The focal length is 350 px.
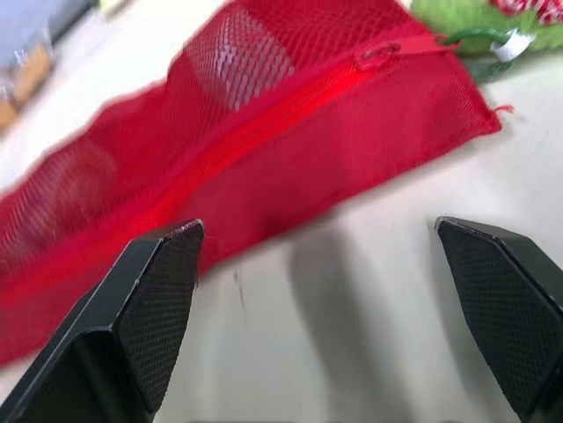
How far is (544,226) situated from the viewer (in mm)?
92

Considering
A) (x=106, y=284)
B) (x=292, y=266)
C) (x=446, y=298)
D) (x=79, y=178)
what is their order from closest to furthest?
(x=106, y=284) → (x=446, y=298) → (x=292, y=266) → (x=79, y=178)

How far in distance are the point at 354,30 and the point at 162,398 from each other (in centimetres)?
13.1

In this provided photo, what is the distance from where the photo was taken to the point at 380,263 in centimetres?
10.7

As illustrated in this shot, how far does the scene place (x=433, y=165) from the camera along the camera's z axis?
11.0 cm

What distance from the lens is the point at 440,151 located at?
0.11 meters

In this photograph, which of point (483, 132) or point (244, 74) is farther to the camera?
point (244, 74)

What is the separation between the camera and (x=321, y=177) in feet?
0.38

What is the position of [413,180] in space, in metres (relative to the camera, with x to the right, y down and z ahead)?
(0.043, -0.010, 0.111)

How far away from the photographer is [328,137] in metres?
0.12

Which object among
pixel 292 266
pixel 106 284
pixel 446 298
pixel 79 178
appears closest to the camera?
pixel 106 284

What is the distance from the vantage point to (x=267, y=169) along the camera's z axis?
0.12 meters

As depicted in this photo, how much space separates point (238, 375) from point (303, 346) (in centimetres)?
2.5

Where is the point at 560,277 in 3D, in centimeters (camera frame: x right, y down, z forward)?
(5.3, 1.2, 6.4)

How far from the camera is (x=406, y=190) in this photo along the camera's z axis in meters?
0.11

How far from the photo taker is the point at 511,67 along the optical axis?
4.12 inches

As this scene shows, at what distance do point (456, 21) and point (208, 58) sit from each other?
0.348 ft

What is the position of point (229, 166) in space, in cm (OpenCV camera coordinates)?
(-2.0, -1.7, 12.9)

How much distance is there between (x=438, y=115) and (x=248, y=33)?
0.305 ft

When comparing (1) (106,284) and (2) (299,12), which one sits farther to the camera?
(2) (299,12)

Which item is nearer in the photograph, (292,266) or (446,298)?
(446,298)

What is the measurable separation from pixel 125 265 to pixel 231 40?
4.92 inches

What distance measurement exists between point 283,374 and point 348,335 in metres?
0.02
